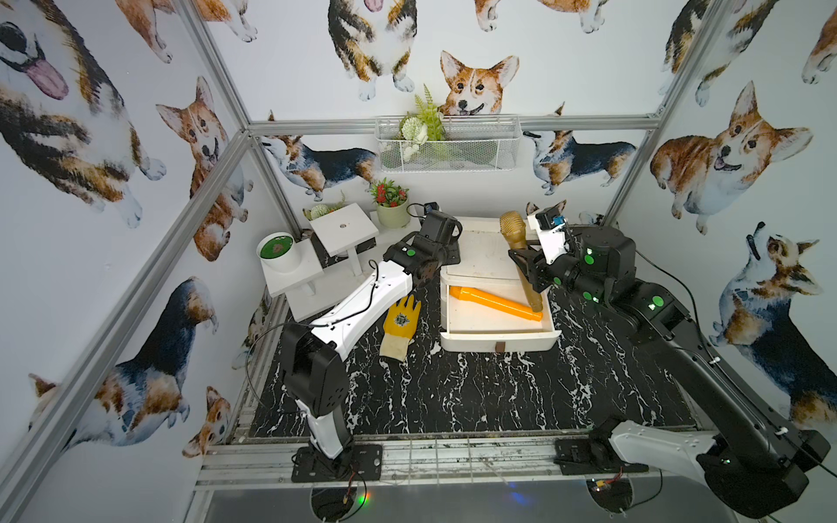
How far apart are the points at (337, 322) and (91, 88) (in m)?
0.55
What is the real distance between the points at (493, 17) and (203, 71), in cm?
71.3
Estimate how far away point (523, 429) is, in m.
0.80
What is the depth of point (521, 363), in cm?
90.8
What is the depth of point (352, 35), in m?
0.79
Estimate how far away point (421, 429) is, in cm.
79.8
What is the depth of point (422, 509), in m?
0.71
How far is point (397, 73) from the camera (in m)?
0.85
